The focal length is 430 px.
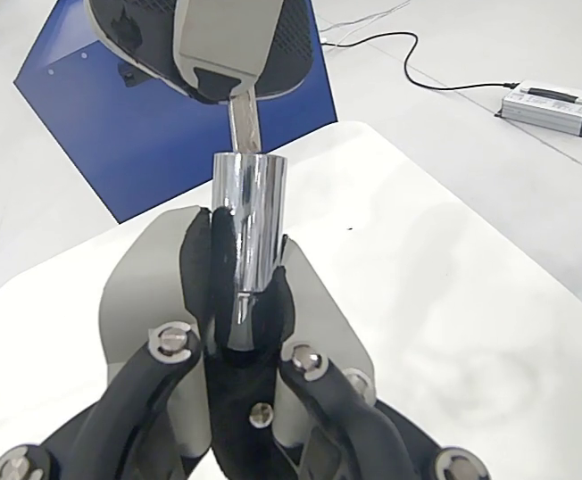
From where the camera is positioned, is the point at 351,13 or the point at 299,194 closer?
the point at 299,194

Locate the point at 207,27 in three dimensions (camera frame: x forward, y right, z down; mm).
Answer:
(93, -18, -47)

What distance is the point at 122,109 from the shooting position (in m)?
0.589

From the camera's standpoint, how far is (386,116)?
1.730m

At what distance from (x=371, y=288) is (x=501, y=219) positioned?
974mm

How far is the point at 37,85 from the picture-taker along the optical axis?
54.0 centimetres

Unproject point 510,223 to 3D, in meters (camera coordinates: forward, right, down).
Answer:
(1.225, 0.597, -0.045)

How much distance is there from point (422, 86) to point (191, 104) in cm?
142.0

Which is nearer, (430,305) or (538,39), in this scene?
(430,305)

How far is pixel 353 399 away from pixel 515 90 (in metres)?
1.655

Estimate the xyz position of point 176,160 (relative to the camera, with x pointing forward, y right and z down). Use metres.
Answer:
(0.658, -0.179, -0.125)

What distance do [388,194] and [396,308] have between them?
15.5 centimetres

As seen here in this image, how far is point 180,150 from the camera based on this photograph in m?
0.649

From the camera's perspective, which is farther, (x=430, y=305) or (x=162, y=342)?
(x=430, y=305)

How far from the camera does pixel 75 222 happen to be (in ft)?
5.774

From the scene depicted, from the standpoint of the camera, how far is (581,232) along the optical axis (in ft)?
3.738

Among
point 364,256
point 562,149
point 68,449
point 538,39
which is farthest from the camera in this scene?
point 538,39

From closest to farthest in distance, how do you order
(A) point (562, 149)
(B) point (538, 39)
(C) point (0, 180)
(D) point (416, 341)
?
(D) point (416, 341) → (A) point (562, 149) → (B) point (538, 39) → (C) point (0, 180)

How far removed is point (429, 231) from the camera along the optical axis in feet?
1.462

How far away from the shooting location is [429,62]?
1.898 m

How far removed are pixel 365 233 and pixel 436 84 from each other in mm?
1529

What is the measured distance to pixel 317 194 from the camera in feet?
1.756

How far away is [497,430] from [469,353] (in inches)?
2.40
